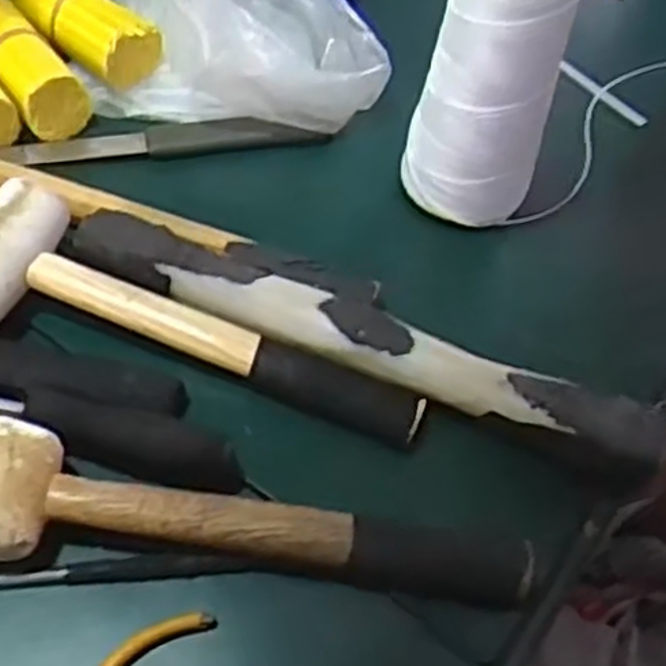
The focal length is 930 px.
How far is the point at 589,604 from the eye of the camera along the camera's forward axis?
3.187 ft

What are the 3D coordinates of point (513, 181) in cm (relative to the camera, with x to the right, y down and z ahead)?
(10.8, -9.1, 56.4)

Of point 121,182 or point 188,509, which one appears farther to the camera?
point 121,182

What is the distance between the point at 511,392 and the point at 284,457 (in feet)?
0.389

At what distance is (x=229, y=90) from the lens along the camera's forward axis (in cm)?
57.2

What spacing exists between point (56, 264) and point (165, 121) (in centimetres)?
16.1

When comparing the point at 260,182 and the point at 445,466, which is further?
the point at 260,182

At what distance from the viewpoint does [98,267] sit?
19.69 inches

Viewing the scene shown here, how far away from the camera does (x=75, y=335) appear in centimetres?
50.1

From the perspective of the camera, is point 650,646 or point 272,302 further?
point 650,646

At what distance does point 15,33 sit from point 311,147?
205mm

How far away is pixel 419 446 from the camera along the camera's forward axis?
0.485 metres

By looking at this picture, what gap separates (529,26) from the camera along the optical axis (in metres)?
0.475

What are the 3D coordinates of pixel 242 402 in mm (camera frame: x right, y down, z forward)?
(-47, 36, 477)

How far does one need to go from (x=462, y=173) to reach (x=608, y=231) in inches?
4.01

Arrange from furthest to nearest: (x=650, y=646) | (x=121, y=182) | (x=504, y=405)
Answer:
1. (x=650, y=646)
2. (x=121, y=182)
3. (x=504, y=405)

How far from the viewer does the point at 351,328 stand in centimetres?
47.3

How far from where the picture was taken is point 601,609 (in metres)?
0.967

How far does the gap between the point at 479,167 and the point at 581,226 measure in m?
0.080

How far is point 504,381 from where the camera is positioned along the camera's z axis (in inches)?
18.31

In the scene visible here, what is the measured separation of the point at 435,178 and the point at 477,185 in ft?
0.083

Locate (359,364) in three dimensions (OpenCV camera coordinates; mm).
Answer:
(13, 16, 468)

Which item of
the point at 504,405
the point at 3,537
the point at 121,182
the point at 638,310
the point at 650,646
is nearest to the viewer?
the point at 3,537
